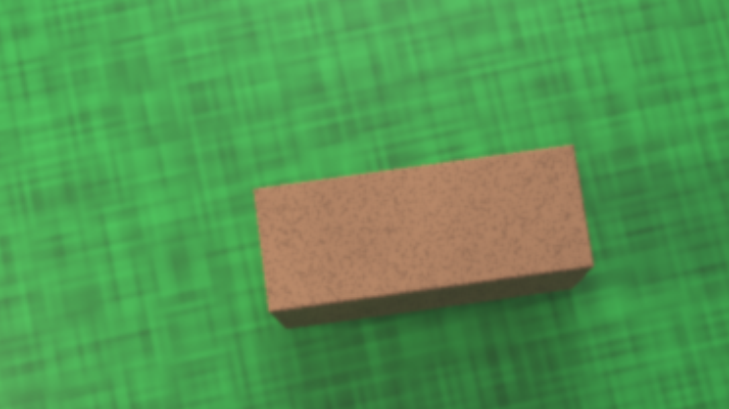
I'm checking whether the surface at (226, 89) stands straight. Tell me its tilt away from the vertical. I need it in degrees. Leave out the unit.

90

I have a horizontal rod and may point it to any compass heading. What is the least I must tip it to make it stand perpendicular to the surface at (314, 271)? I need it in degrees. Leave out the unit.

90

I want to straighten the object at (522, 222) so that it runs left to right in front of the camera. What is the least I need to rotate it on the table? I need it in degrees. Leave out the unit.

8

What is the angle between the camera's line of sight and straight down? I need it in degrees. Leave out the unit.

13

